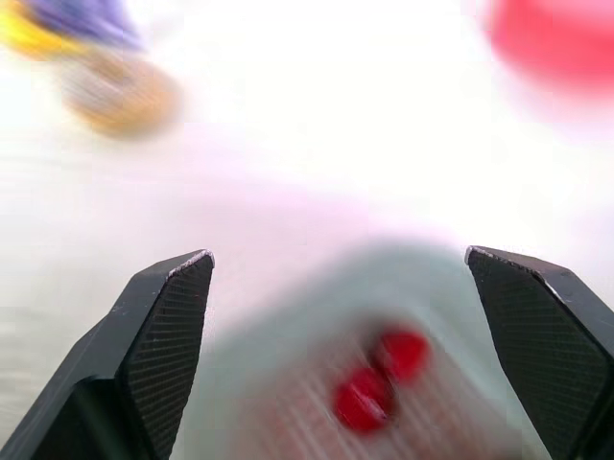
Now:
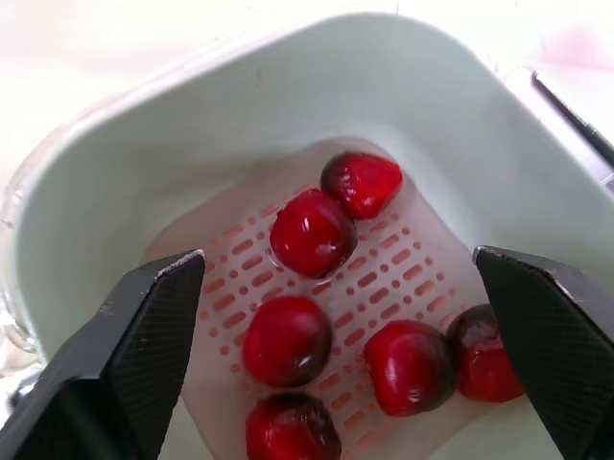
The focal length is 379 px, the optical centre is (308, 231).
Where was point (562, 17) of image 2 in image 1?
[565, 202]
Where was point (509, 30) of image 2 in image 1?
[523, 213]
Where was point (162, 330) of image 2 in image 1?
on the gripper
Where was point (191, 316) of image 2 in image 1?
on the gripper
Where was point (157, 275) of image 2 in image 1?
on the gripper
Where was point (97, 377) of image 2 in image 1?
on the gripper
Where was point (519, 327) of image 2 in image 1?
on the gripper
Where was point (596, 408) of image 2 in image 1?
on the gripper
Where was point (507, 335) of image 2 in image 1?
on the gripper
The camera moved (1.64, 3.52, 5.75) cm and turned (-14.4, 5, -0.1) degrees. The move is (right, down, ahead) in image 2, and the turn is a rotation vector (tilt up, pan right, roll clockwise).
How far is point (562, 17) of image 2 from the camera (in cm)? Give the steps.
Same point in image 1: (565, 202)
Lens distortion: small
With the camera's turn undone = (565, 202) rotated by (14.4, -5, 0.1) degrees = (531, 107)
Shift in y = 107 - 17 = 90 px
Pixels from centre = 107 - 231 = -124 px
Depth = (focal length * move down - pixels from centre * move ahead) / shift = (379 * 3.52 - (-124) * 5.75) / 90 = (1334.08 - (-713)) / 90 = 2047.08 / 90 = 22.7 cm
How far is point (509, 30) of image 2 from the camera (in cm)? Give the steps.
Same point in image 1: (523, 213)
Lens distortion: small
With the camera's turn undone = (523, 213) rotated by (14.4, -5, 0.1) degrees = (489, 118)
Shift in y = 118 - 30 = 88 px
Pixels from centre = 118 - 231 = -113 px
Depth = (focal length * move down - pixels from centre * move ahead) / shift = (379 * 3.52 - (-113) * 5.75) / 88 = (1334.08 - (-649.75)) / 88 = 1983.83 / 88 = 22.5 cm
